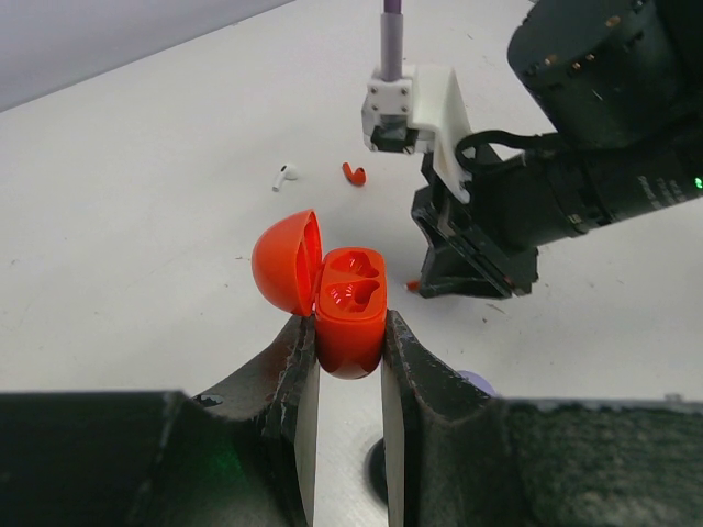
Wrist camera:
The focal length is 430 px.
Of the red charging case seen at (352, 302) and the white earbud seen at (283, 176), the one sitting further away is the white earbud.
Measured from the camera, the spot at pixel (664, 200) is 203 millimetres away.
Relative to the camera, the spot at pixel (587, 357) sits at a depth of 343 millimetres.
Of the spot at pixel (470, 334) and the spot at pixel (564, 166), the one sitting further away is the spot at pixel (470, 334).
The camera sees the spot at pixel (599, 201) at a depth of 215 millimetres.
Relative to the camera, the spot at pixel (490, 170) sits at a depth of 251 millimetres.
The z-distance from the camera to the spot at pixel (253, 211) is 387 millimetres.
